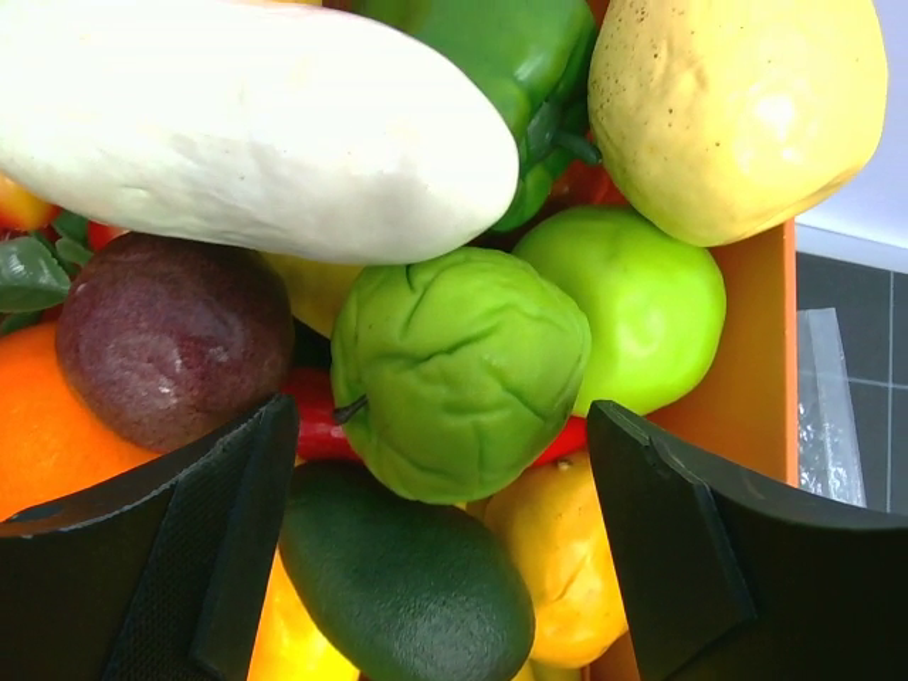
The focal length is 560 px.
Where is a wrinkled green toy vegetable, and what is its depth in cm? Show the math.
Position in the image: (461, 351)
Edges: (461, 248), (461, 501)
Span in the image = 501 − 248 = 253 px
True span ≈ 6.3 cm
Depth = focal length × true span / span in the image = 560 × 6.3 / 253 = 13.9 cm
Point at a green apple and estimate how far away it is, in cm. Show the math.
Position in the image: (647, 290)
Edges: (597, 208), (669, 402)
Span in the image = √((669 − 597)² + (402 − 208)²) = 207 px
True span ≈ 6.8 cm
Depth = focal length × true span / span in the image = 560 × 6.8 / 207 = 18.4 cm
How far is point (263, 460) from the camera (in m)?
0.121
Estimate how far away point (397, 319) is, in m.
0.131
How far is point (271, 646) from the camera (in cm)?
19.1
